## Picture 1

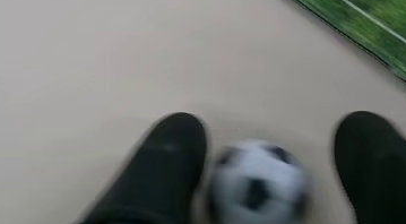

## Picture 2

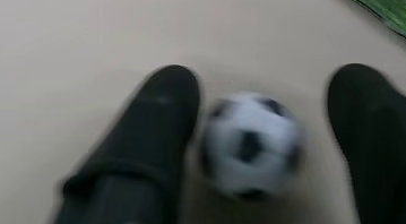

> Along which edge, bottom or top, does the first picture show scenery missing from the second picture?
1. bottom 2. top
2.
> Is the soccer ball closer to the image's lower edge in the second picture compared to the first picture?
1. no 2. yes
1.
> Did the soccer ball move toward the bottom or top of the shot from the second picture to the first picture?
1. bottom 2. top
1.
